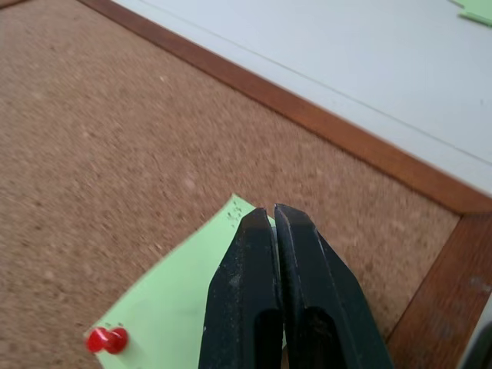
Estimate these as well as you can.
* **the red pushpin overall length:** 1.3 centimetres.
